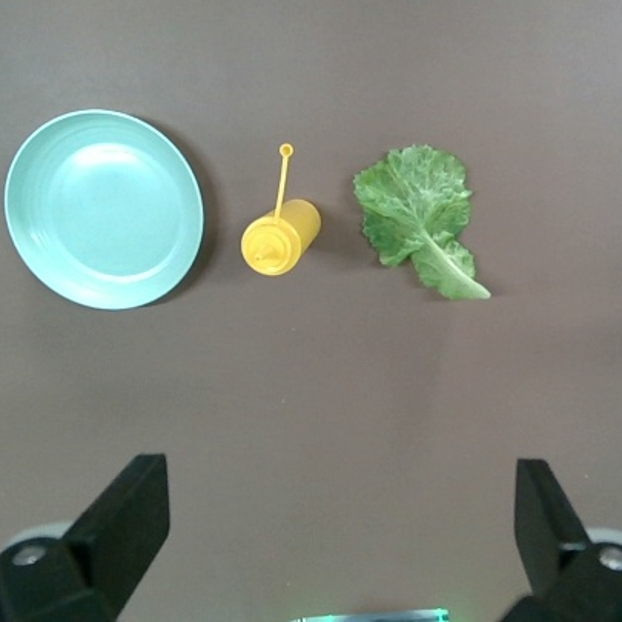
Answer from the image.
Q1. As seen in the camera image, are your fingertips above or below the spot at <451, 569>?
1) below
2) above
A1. 2

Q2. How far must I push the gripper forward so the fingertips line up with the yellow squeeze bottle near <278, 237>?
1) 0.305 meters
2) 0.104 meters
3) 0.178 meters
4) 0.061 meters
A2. 1

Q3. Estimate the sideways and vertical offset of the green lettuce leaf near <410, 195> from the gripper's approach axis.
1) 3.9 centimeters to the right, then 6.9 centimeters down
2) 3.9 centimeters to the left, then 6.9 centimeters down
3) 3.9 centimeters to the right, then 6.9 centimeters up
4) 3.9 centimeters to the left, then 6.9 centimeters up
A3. 3

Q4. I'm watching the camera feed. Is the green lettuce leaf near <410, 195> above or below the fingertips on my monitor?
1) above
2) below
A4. 1

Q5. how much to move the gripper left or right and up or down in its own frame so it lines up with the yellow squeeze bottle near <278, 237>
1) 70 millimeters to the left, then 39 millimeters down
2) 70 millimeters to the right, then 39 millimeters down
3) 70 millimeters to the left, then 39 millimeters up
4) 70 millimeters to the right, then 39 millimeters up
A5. 3

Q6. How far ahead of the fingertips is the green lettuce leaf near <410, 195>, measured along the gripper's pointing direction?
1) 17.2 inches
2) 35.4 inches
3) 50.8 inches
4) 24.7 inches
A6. 1

